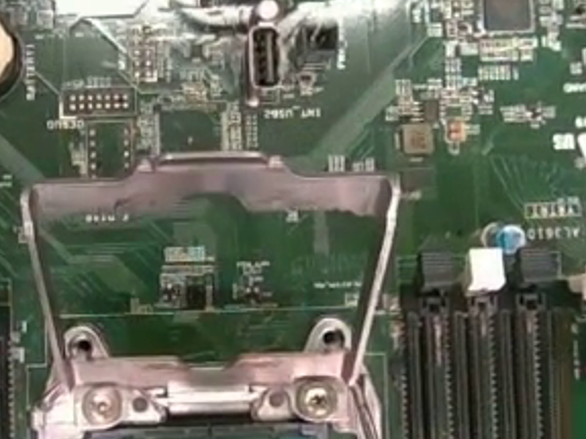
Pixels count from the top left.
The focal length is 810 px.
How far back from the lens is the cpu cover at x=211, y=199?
18.0 cm

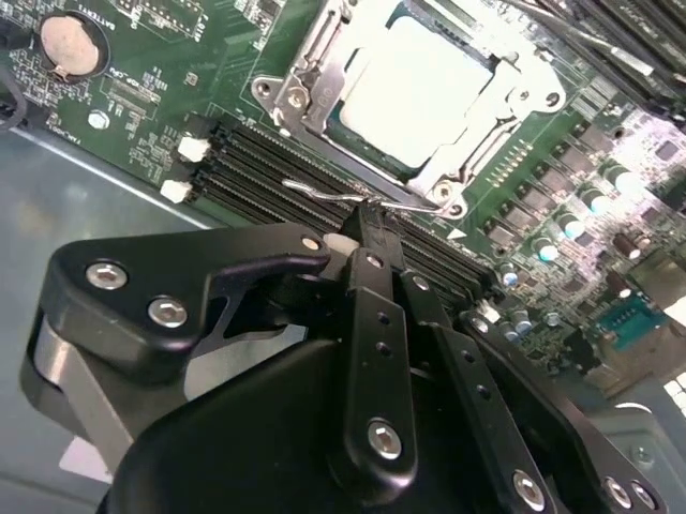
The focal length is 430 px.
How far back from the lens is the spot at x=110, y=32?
15.3 cm

